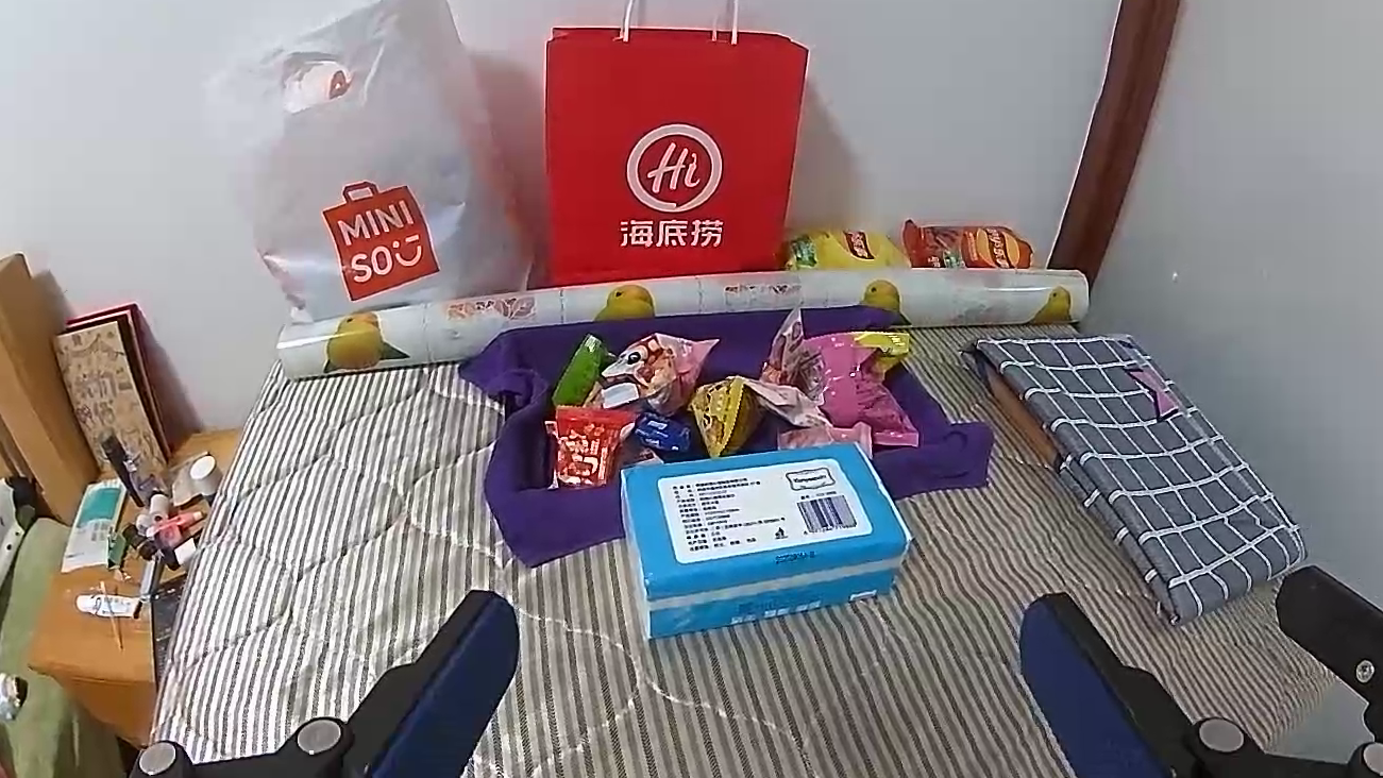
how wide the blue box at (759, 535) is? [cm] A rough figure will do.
10 centimeters
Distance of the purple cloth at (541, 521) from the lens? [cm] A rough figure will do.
38 centimeters
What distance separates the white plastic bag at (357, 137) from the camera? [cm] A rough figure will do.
40 centimeters
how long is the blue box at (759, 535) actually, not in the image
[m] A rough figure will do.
0.16 meters
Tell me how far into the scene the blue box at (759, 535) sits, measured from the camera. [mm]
355 millimeters
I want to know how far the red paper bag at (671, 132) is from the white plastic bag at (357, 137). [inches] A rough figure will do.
10 inches
